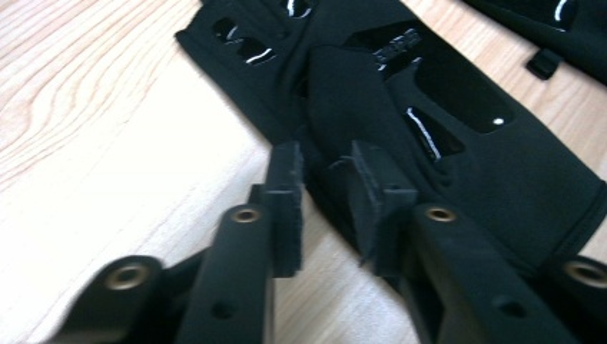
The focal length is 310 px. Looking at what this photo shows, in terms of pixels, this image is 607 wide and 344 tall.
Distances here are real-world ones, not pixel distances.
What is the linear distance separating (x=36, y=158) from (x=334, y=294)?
0.125 metres

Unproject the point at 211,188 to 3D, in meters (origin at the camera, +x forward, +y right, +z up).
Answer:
(0.123, -0.036, -0.006)

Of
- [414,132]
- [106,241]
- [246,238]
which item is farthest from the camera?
[414,132]

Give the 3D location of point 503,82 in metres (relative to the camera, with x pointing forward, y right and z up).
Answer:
(0.158, 0.102, 0.046)

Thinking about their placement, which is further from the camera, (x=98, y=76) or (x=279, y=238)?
(x=98, y=76)

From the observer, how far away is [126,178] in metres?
0.120

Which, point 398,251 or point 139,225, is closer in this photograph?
point 398,251

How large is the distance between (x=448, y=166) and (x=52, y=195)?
15.5 centimetres

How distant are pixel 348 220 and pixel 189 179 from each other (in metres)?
0.064

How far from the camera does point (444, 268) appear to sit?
0.186 feet

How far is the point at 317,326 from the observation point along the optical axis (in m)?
0.111

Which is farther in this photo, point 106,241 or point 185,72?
point 185,72

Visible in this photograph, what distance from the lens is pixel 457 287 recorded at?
2.04 inches

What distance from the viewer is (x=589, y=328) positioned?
4.8 centimetres

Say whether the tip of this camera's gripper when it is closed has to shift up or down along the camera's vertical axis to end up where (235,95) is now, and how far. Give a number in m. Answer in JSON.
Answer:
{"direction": "up", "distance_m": 0.035}

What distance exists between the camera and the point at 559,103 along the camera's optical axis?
15.8 cm

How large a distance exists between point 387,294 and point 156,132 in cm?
11.2

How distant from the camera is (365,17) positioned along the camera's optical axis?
15.0 centimetres

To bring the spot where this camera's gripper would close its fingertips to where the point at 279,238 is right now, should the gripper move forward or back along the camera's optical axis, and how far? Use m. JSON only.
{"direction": "back", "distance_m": 0.033}

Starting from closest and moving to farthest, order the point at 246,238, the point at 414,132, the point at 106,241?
the point at 246,238 < the point at 106,241 < the point at 414,132

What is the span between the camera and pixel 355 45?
14.2cm

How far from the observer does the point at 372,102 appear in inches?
5.17

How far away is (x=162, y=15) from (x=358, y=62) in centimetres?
9.6

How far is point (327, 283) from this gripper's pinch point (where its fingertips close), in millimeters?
40

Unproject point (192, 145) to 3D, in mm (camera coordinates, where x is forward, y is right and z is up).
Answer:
(127, -46, 11)

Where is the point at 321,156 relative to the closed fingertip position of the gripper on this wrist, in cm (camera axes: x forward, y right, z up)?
(0.7, -0.3, 0.8)

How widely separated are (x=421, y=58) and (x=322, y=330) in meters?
0.126
